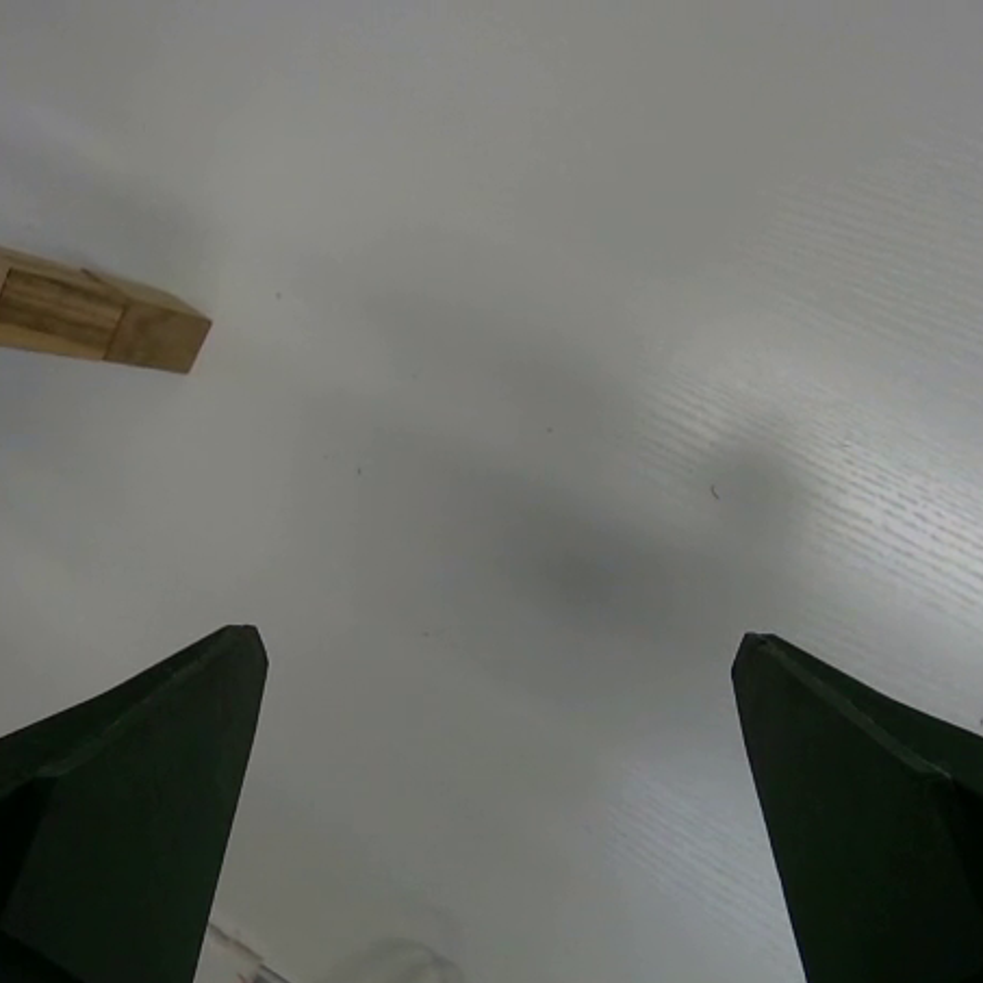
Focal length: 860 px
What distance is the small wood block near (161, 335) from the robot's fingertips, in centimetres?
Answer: 30.3
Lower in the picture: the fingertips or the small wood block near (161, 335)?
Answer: the fingertips
